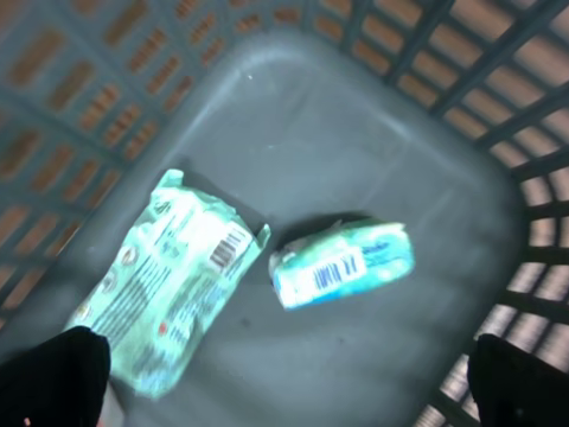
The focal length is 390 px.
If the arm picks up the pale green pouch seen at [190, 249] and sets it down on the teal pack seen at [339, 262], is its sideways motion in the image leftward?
no
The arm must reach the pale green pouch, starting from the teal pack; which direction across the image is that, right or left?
left
